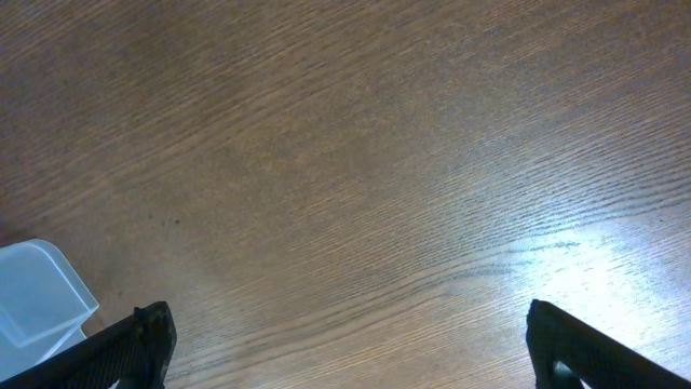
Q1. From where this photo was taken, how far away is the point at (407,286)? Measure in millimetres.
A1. 256 millimetres

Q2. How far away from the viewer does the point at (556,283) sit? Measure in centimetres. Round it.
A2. 25 centimetres

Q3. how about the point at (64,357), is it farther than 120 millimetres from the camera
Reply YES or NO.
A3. NO

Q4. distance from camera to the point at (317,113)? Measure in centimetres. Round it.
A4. 23 centimetres

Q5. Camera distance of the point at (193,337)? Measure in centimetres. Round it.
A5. 28 centimetres

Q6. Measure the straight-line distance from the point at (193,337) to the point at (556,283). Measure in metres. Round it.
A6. 0.28 metres

